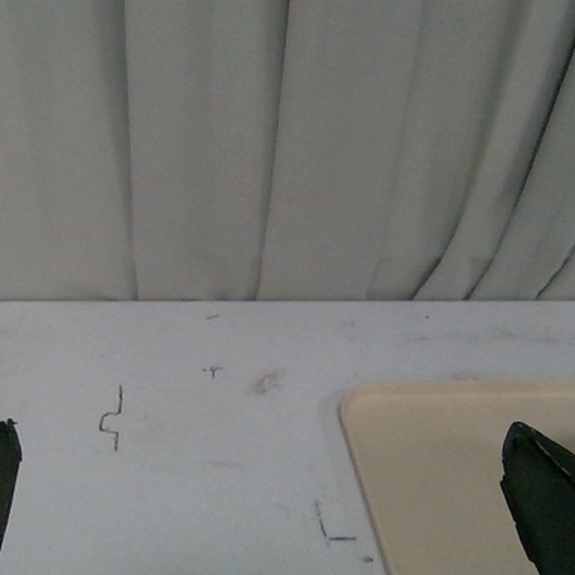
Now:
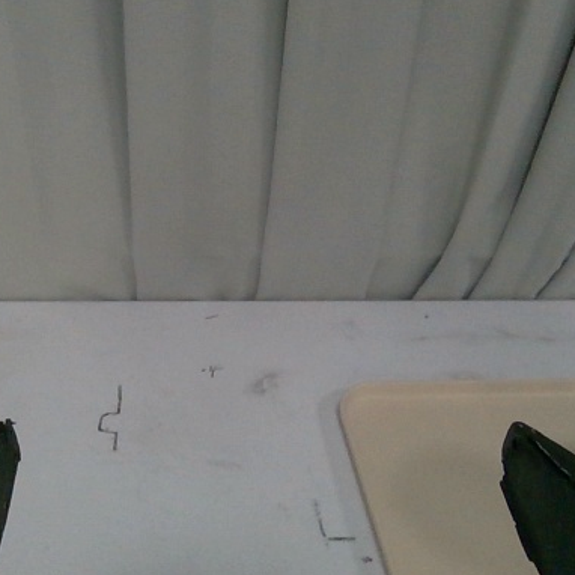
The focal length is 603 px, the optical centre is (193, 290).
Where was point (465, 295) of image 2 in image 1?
[466, 296]
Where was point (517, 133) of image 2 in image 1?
[517, 134]
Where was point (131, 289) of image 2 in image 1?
[132, 289]
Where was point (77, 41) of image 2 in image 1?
[79, 41]
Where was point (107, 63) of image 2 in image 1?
[109, 64]
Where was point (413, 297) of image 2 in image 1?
[413, 297]
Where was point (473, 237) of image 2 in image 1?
[474, 237]
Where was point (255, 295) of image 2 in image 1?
[256, 295]
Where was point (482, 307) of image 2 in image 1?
[483, 308]
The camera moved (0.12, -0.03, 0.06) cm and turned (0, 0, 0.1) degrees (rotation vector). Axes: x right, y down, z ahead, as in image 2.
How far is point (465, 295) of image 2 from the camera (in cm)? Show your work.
Same point in image 1: (466, 296)
Lens distortion: small
Corrected for the turn = (466, 296) rotated by (0, 0, -0.1) degrees = (466, 296)
Parallax in x = 466 − 465 = 1 px, too small to triangulate
Depth by eye ≈ 62.1 cm
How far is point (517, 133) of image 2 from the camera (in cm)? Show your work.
Same point in image 1: (517, 134)
Lens distortion: small
Corrected for the turn = (517, 134) rotated by (0, 0, -0.1) degrees = (517, 133)
Parallax in x = 517 − 517 = 0 px, too small to triangulate
Depth by eye ≈ 49.6 cm
